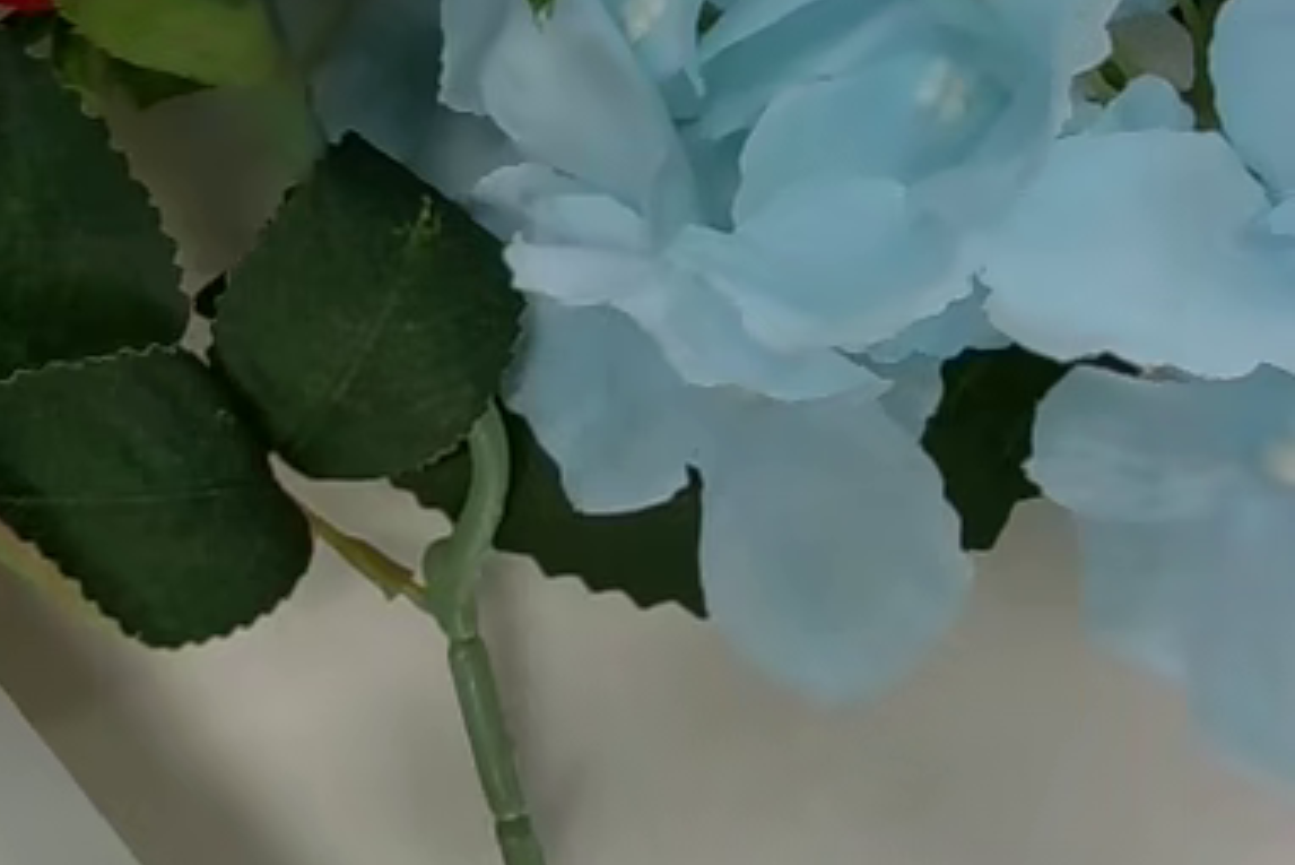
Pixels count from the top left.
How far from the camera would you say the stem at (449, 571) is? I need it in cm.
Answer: Approx. 16.8 centimetres
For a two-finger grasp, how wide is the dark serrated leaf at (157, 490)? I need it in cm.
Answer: Approx. 2.6 centimetres
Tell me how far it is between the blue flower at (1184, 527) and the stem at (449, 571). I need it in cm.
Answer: Approx. 8.4 centimetres
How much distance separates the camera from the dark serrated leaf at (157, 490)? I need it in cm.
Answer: Approx. 14.2 centimetres
